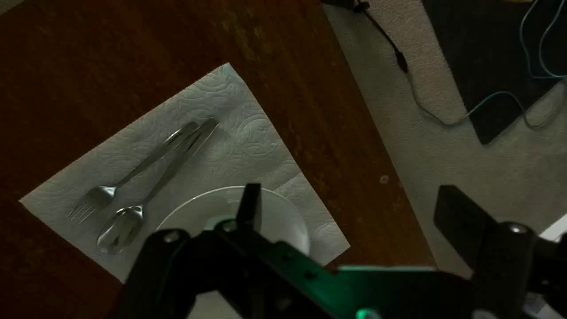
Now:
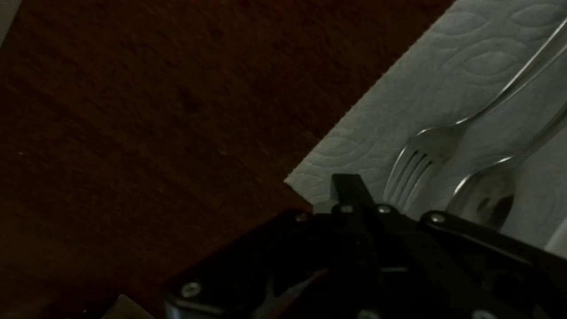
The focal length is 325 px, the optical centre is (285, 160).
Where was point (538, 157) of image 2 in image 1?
[153, 207]
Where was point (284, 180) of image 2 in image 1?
[19, 201]
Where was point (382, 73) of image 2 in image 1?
[75, 159]
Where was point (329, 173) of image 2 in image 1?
[45, 200]
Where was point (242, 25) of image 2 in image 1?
[2, 127]
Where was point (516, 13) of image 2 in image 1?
[134, 148]
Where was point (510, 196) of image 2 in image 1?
[140, 223]
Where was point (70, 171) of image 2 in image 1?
out of view
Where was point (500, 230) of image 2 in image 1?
[135, 239]
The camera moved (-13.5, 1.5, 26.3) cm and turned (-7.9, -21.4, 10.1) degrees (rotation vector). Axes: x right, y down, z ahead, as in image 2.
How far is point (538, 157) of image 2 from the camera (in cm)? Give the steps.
In image 1: (153, 207)
Lens distortion: small
Corrected for the turn = (153, 207) rotated by (7.9, 21.4, -10.1) degrees = (287, 170)
Shift in x = 287 - 538 = -251 px
Pixels from centre = 287 - 285 = 2 px
Depth = (focal length * move right - pixels from centre * move ahead) / shift = (325 * (-13.5) - 2 * 26.3) / (-251) = (-4387.5 - 52.6) / (-251) = -4440.1 / (-251) = 17.7 cm
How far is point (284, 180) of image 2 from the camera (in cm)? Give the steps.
In image 1: (19, 201)
Lens distortion: small
Corrected for the turn = (19, 201) rotated by (7.9, 21.4, -10.1) degrees = (187, 180)
Shift in x = 187 - 284 = -97 px
Pixels from centre = 187 - 285 = -98 px
Depth = (focal length * move right - pixels from centre * move ahead) / shift = (325 * (-13.5) - (-98) * 26.3) / (-97) = (-4387.5 - (-2577.4)) / (-97) = -1810.1 / (-97) = 18.7 cm
